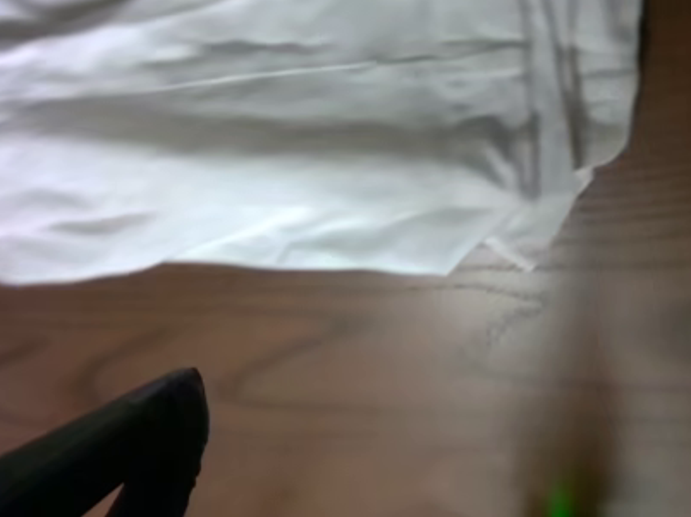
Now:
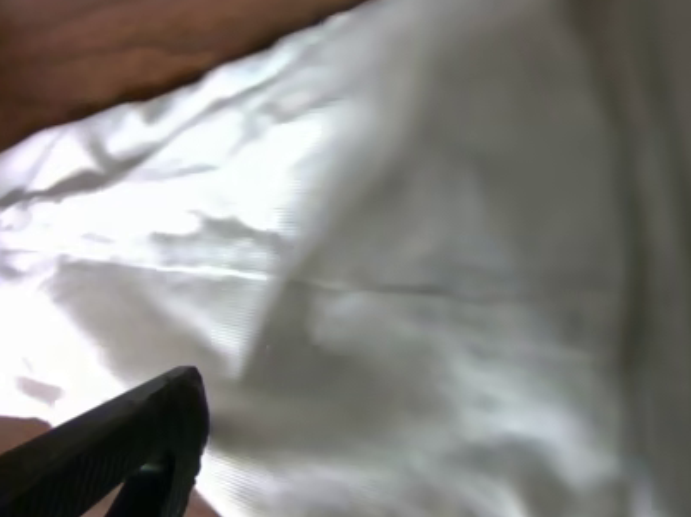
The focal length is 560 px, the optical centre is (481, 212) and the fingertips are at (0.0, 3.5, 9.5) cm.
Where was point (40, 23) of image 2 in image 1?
out of view
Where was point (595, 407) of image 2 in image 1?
[515, 97]
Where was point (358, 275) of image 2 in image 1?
[374, 57]
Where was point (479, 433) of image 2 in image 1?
[459, 121]
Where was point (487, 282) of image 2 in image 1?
[456, 48]
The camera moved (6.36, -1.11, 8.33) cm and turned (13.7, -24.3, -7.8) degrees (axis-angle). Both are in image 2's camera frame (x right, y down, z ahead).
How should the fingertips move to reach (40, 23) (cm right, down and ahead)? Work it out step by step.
Same point in image 1: out of view, so can't triangulate
Depth by eye ~ 21.5 cm
Right of the camera ~ -17.2 cm
Down from the camera ~ -7.4 cm
From the fingertips = (right, down, depth) - fingertips = (-17.2, -7.4, 21.5) - (0.0, 3.5, 9.5) = (-17.2, -10.9, 12.0) cm
If I closed now, would that point be between the fingertips? no
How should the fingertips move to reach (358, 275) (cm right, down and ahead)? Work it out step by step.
Same point in image 1: (374, 57)
Lens distortion: small
With the camera's turn undone = (374, 57) rotated by (-13.7, 24.3, 7.8) degrees = (628, 198)
Shift in x = 628 - 358 = 270 px
Pixels from centre = 628 - 481 = 147 px
Depth = (focal length * move right - pixels from centre * move ahead) / shift = (560 * 6.36 - 147 * 8.33) / 270 = (3561.6 - 1224.51) / 270 = 2337.09 / 270 = 8.7 cm
Right of the camera = (x - centre x) * depth / focal length = (358 - 481) * 8.7 / 560 = -1.9 cm
Down from the camera = (y - centre y) * depth / focal length = (275 - 212) * 8.7 / 560 = 1.0 cm
From the fingertips = (right, down, depth) - fingertips = (-1.9, 1.0, 8.7) - (0.0, 3.5, 9.5) = (-1.9, -2.5, -0.8) cm
If I closed now, would that point be between the fingertips? no
